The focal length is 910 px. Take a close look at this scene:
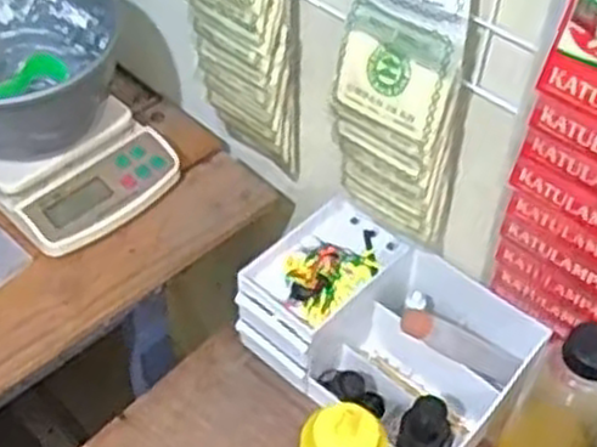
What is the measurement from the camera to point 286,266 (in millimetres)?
820

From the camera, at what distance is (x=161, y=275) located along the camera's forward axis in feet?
2.713

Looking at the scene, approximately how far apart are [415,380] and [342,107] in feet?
0.933

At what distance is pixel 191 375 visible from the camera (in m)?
0.840

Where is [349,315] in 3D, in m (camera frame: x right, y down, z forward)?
(0.045, 0.081, 0.813)

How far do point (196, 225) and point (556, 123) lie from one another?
384 mm

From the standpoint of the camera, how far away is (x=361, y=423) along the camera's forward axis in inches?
24.26

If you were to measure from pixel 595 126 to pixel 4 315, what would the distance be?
0.500 m

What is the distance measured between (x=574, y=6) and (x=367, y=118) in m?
0.196

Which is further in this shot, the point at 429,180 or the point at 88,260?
the point at 88,260

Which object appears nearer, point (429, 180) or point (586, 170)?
point (586, 170)

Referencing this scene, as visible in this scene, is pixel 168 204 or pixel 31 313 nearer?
pixel 31 313

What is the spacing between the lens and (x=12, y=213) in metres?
0.820

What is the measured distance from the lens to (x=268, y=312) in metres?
0.796

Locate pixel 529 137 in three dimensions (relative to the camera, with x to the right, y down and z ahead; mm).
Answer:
(154, -57, 617)

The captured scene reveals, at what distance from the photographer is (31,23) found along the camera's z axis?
88.6cm

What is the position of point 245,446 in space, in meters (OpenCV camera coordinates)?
(-0.047, 0.195, 0.800)

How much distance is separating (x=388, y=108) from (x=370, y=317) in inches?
9.41

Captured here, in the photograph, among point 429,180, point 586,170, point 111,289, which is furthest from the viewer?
point 111,289

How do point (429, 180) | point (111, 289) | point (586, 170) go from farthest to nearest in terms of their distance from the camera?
point (111, 289), point (429, 180), point (586, 170)

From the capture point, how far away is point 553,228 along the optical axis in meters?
0.662

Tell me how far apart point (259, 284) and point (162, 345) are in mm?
192

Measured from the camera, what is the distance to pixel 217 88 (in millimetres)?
855
